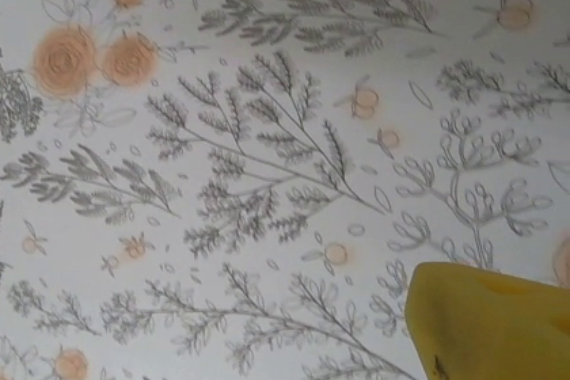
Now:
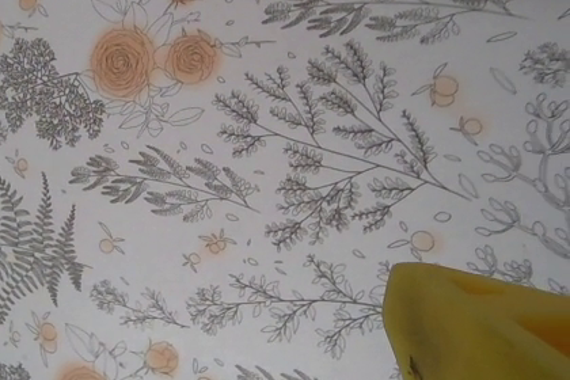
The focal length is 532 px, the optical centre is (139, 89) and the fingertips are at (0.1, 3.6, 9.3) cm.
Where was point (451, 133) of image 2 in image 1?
[369, 145]
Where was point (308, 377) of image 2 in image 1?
out of view
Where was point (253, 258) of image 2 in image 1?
[170, 264]
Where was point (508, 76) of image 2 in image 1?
[425, 91]
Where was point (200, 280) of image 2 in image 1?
[116, 285]
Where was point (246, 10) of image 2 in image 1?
[184, 16]
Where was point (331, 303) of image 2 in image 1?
[243, 315]
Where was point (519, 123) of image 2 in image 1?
[434, 138]
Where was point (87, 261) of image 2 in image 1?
[9, 260]
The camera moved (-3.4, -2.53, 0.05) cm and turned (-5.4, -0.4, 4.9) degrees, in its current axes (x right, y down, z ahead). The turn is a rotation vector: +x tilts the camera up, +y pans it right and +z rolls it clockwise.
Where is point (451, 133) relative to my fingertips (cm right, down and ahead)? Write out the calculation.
Same point in image 1: (369, 145)
Lens distortion: small
With the camera's turn undone = (369, 145) rotated by (5.4, 0.4, -4.9) degrees = (374, 75)
Parallax in x = 374 - 451 = -77 px
Pixels from centre = 374 - 139 = 235 px
Depth = (focal length · move right - pixels from centre · move ahead) / parallax = (532 · (-3.4) - 235 · 0.05) / (-77) = (-1808.8 - 11.75) / (-77) = -1820.55 / (-77) = 23.6 cm
Right of the camera ≈ 14.0 cm
Down from the camera ≈ 2.0 cm
From the fingertips = (right, down, depth) - fingertips = (14.0, 2.0, 23.6) - (0.1, 3.6, 9.3) = (13.9, -1.6, 14.3) cm
Is that point where the fingertips would close? no
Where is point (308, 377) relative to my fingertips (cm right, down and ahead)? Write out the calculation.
Same point in image 1: out of view, so can't triangulate
Depth by eye ≈ 25.0 cm
Right of the camera ≈ 8.0 cm
Down from the camera ≈ 13.8 cm
From the fingertips = (right, down, depth) - fingertips = (8.0, 13.8, 25.0) - (0.1, 3.6, 9.3) = (7.9, 10.2, 15.7) cm
Is that point where the fingertips would close? no
